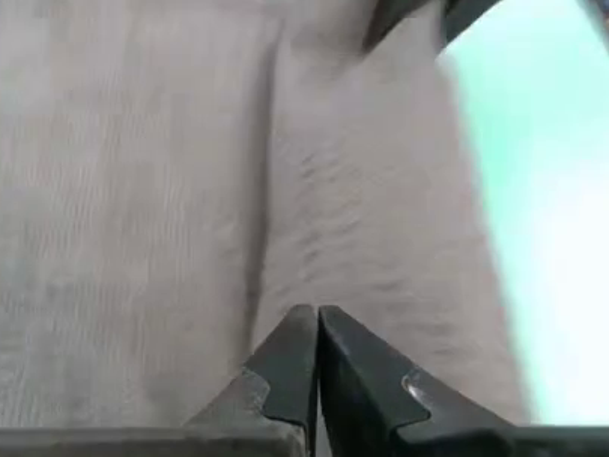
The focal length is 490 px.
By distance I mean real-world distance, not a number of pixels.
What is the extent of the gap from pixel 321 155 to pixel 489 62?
0.141 meters

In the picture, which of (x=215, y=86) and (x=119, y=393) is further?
(x=215, y=86)

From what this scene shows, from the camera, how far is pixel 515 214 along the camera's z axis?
226mm

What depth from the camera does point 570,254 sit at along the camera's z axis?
222 mm

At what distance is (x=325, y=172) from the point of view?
0.188m

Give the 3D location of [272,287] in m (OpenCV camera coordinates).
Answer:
(-0.011, 0.021, 0.169)

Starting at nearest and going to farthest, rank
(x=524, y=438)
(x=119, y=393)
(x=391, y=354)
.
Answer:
(x=524, y=438), (x=391, y=354), (x=119, y=393)

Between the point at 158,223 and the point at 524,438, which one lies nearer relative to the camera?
the point at 524,438

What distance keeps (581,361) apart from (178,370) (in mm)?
154

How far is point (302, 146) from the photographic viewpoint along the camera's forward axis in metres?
0.196

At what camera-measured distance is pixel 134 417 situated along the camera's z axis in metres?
0.139

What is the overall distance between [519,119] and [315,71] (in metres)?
0.114

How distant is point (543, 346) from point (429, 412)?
0.153m

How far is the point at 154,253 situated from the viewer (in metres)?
0.165

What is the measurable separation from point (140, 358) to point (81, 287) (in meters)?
0.030

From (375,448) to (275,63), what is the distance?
194 millimetres

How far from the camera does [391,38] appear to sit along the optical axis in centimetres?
21.8

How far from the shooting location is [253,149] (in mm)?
202

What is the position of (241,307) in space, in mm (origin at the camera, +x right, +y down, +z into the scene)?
(-22, 27, 165)

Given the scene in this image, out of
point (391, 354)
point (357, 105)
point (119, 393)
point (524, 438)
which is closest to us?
point (524, 438)

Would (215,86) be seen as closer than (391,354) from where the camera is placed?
No

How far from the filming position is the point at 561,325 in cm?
20.0

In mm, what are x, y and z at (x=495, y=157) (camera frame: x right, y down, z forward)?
(91, -34, 242)
